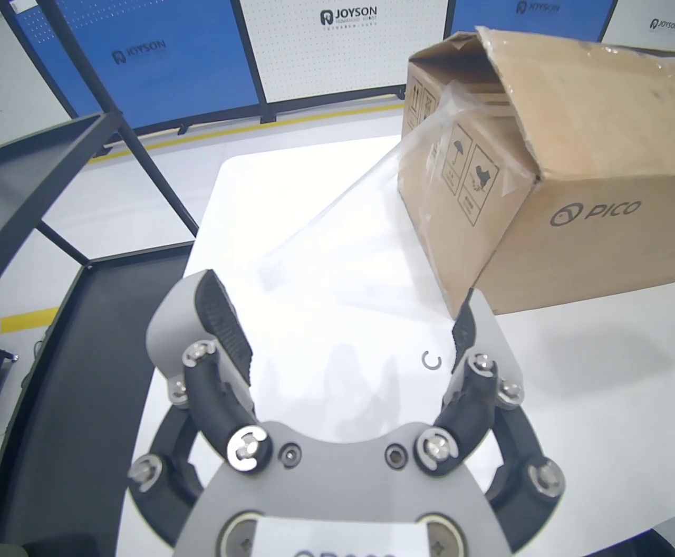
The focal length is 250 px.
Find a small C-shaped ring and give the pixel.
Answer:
(432, 360)

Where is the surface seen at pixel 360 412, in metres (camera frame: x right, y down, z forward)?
(0.014, 0.116, 0.217)

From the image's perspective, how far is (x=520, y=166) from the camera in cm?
13.5

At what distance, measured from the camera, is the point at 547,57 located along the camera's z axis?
14.8 cm

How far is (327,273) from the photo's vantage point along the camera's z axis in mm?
308

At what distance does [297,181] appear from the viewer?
16.92 inches

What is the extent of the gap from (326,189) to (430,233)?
203 millimetres

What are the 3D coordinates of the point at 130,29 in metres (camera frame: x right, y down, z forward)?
(-1.455, -1.685, 1.506)

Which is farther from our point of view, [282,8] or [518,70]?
[282,8]

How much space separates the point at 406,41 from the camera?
73.00 inches

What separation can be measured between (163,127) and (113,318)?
2.256 metres

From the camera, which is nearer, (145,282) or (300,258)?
(300,258)

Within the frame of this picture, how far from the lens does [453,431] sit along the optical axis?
6.2cm

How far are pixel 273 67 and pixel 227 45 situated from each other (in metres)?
0.345

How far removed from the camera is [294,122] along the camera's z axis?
2.080 m

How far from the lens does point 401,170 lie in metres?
0.355

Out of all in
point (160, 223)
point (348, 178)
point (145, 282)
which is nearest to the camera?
point (348, 178)

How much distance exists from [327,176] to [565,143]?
35.2cm

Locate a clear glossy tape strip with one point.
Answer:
(369, 185)
